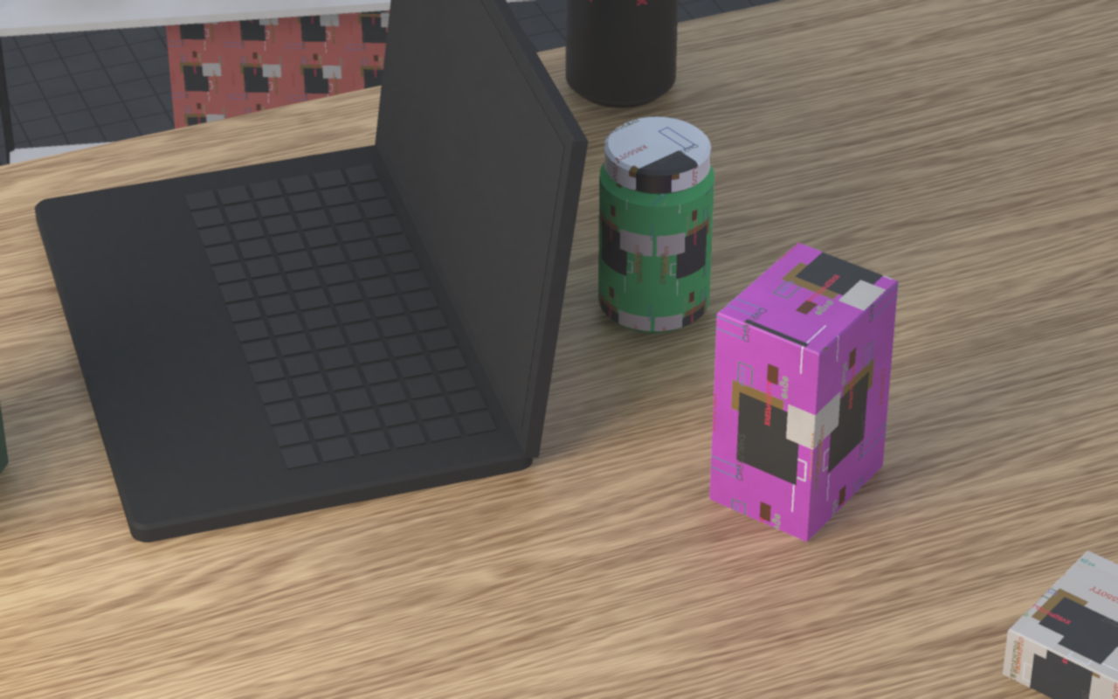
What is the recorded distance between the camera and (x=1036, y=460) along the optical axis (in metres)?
1.568

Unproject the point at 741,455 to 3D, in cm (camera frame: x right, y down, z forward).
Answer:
(9.2, 5.3, 151.0)

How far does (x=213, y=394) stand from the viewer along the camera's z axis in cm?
159.2

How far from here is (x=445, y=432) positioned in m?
1.565

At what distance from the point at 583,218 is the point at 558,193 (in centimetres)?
27.5

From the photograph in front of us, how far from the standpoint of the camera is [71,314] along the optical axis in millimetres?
1650

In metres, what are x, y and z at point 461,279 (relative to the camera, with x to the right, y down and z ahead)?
(-0.053, -0.038, 1.636)

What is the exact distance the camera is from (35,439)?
158.0 cm

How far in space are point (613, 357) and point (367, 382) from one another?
13.7 centimetres

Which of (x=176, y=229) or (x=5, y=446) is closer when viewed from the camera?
(x=5, y=446)

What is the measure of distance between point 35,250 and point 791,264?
468mm

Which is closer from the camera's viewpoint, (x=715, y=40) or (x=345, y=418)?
(x=345, y=418)

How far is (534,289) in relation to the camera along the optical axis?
4.978 ft

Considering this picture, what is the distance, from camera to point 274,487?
1.530 metres

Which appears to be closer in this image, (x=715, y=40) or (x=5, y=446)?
(x=5, y=446)

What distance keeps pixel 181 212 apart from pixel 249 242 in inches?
2.05

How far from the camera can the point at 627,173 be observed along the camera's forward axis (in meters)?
1.596
